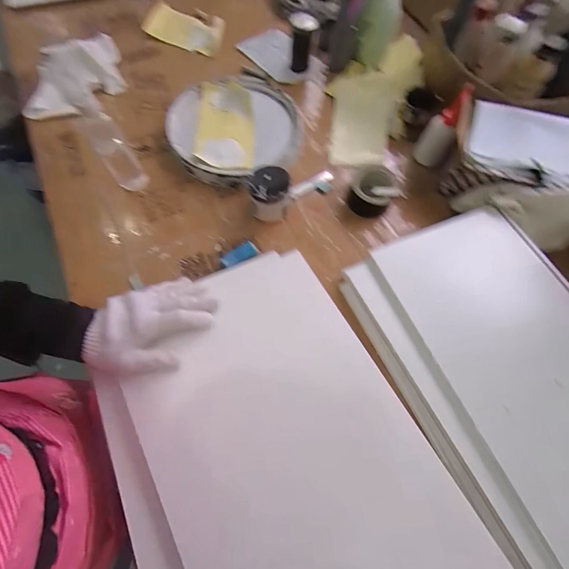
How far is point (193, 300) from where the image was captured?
0.386m

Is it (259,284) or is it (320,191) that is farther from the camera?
(320,191)

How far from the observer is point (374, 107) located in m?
0.677

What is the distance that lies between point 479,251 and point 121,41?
39.82 inches

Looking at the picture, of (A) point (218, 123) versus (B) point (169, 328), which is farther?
(A) point (218, 123)

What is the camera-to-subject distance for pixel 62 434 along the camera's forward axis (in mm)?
353

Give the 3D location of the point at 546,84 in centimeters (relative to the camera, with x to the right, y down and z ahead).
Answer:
(46.2, -35.4, 52.1)

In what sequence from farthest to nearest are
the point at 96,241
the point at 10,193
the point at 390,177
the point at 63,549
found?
1. the point at 10,193
2. the point at 96,241
3. the point at 390,177
4. the point at 63,549

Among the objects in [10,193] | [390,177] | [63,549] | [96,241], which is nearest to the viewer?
[63,549]

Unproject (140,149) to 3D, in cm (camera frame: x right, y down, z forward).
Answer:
(-31.4, -29.5, 64.3)

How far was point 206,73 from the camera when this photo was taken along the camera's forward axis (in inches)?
30.10

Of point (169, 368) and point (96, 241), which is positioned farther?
point (96, 241)

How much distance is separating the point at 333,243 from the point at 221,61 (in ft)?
1.861

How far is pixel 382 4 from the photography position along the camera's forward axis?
615mm

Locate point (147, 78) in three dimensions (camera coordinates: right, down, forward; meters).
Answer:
(-0.328, -0.495, 0.708)

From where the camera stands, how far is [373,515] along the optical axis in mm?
354

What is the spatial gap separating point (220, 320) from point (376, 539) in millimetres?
315

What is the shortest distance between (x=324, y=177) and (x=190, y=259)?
0.335 m

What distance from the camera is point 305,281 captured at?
1.419 ft

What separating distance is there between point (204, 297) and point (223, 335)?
0.185 feet

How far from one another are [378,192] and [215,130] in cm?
38.6

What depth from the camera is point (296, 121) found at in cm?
63.6

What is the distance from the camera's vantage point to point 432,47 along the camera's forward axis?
66.5 centimetres
